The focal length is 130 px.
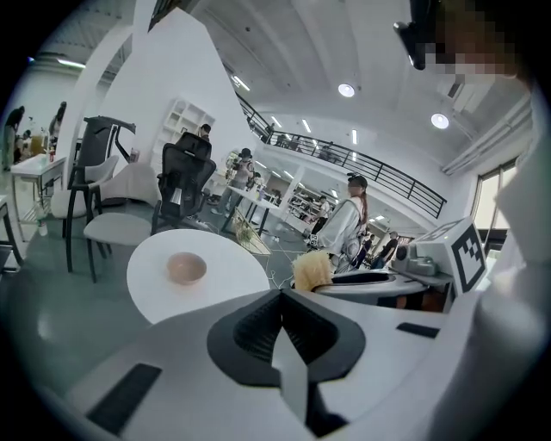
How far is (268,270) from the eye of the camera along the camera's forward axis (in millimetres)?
1775

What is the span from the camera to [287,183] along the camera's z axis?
520.2 cm

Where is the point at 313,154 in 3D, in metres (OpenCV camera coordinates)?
(1.426, -2.639, 4.640)

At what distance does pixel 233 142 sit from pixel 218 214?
203.4 centimetres

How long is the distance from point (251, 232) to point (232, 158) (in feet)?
10.010

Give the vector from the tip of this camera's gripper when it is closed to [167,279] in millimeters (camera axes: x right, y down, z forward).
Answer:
(-325, 113, 184)

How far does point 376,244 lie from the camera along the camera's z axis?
15.540 ft

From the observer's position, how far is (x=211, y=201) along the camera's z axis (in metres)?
3.115

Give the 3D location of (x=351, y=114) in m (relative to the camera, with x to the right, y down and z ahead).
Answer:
(2.450, -3.537, 3.216)

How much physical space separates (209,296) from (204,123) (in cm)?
335.1

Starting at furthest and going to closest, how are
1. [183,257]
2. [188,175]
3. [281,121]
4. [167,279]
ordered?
[281,121]
[188,175]
[183,257]
[167,279]

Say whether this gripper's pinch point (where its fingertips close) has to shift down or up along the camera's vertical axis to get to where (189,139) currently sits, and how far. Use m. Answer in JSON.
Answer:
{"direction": "up", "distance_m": 0.773}

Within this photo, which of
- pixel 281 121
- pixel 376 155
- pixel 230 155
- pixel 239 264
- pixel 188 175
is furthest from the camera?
pixel 281 121

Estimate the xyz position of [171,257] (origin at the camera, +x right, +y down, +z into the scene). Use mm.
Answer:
(-310, 105, 316)

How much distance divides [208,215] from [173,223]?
1069 millimetres

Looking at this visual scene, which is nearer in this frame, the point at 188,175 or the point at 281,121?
the point at 188,175

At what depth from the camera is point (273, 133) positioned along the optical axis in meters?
5.280

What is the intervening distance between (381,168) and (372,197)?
1.088 meters

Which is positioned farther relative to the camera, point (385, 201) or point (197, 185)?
point (385, 201)

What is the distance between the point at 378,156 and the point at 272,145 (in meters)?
4.170

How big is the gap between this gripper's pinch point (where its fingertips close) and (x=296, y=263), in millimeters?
29

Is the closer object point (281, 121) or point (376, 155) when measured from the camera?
point (376, 155)

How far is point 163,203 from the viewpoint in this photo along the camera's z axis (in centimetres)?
103.5

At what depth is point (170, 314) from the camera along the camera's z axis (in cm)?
21.8

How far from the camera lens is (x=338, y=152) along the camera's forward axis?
4231 millimetres

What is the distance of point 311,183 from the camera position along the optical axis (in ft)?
16.768

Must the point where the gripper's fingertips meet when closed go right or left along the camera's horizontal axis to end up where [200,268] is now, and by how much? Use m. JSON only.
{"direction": "left", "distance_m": 0.249}
